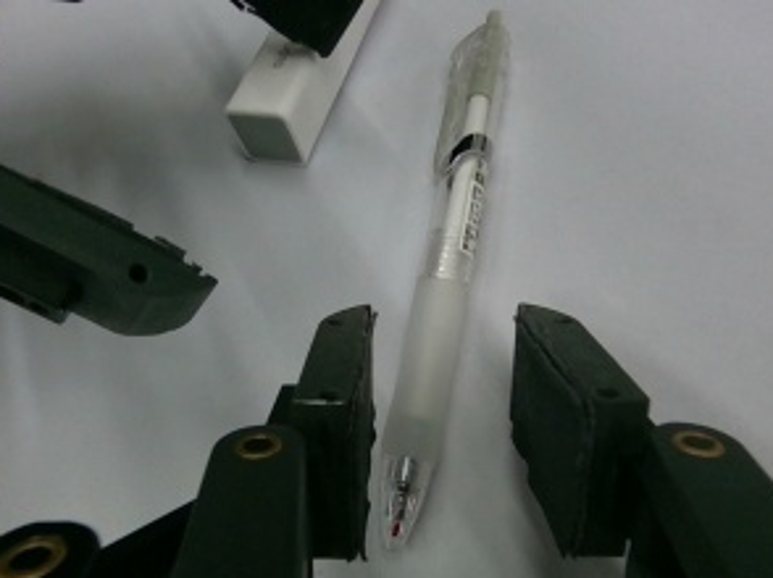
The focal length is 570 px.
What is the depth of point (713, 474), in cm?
6.2
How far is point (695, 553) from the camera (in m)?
0.055
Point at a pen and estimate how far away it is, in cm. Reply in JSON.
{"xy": [477, 82], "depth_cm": 15.3}
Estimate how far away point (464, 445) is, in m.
0.114
